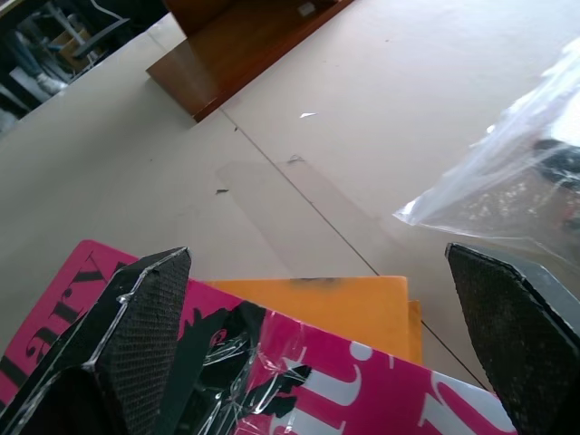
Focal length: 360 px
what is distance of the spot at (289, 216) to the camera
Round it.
23 cm
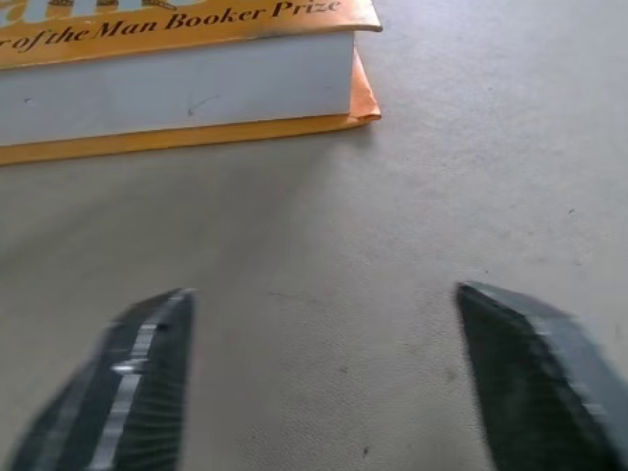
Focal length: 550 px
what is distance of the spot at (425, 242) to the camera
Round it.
14 cm
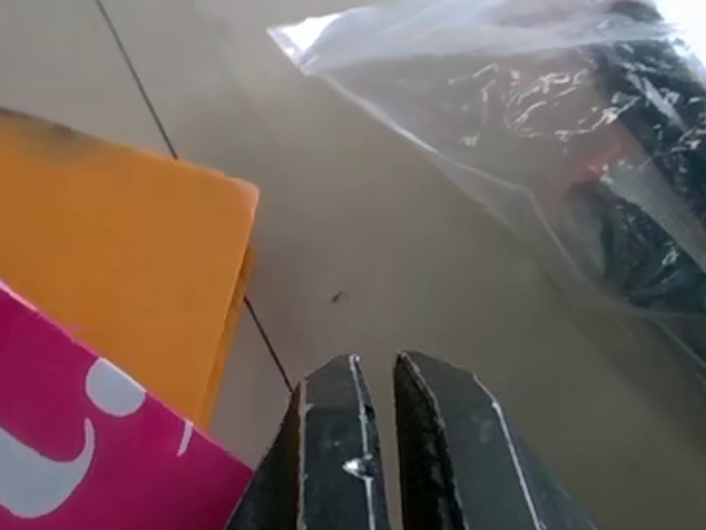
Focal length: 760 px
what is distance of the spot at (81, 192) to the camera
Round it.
11 cm
